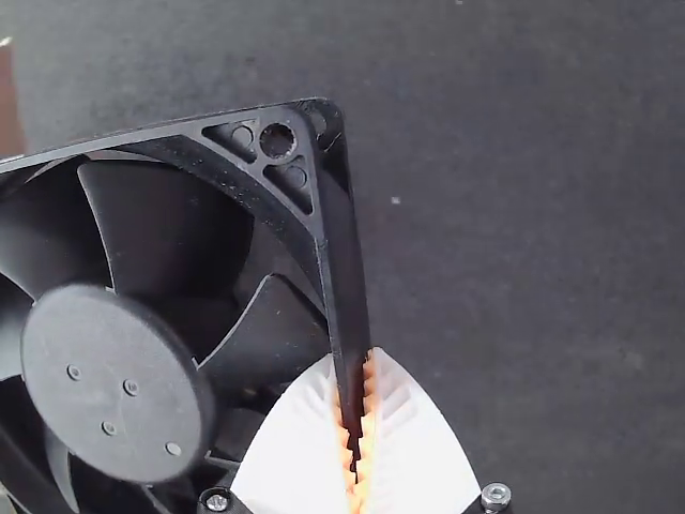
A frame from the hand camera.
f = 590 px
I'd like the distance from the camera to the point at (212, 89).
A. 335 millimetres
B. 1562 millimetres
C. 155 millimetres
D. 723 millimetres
A. 335 millimetres
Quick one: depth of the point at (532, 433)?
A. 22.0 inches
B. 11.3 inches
B. 11.3 inches
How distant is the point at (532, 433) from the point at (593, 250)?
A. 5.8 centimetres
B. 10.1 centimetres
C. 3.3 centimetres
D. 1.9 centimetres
B. 10.1 centimetres
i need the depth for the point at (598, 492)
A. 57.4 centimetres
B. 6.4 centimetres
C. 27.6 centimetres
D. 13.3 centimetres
C. 27.6 centimetres
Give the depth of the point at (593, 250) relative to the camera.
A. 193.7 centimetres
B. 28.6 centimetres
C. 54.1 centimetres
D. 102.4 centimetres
B. 28.6 centimetres
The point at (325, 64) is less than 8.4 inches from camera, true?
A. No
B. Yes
A. No
